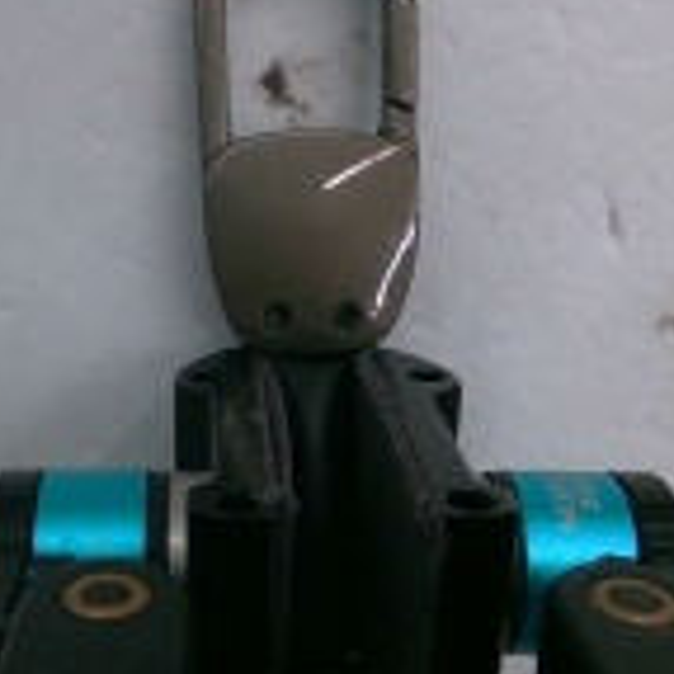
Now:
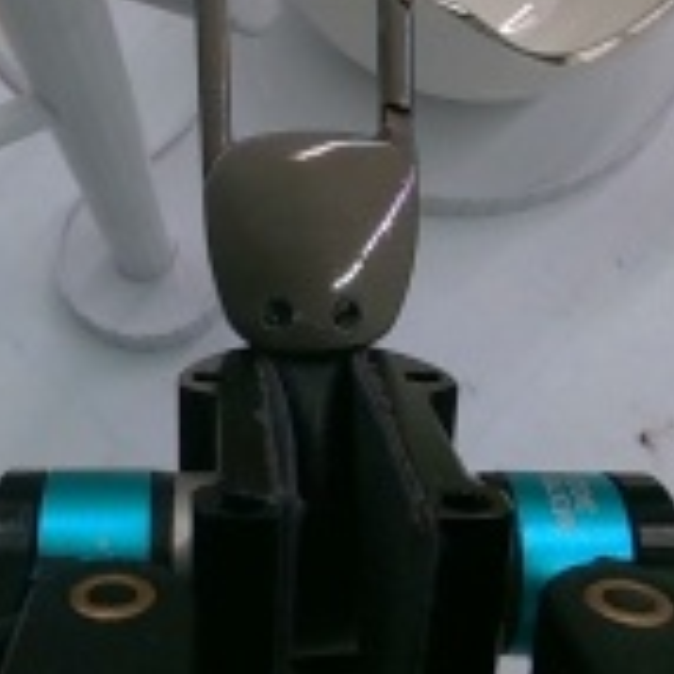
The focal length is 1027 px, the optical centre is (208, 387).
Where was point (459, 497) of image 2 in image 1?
on the gripper
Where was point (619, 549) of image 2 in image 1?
on the gripper
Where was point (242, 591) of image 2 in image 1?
on the gripper
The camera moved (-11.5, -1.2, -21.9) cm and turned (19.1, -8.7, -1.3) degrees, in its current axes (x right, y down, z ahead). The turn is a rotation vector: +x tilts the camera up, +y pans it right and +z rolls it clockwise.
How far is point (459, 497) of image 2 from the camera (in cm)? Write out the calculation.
Match in image 1: it moves with the camera, so can't triangulate
Depth by eye ~ 8.4 cm
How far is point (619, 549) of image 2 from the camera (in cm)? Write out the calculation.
Match in image 1: it moves with the camera, so can't triangulate
Depth by eye ~ 8.5 cm
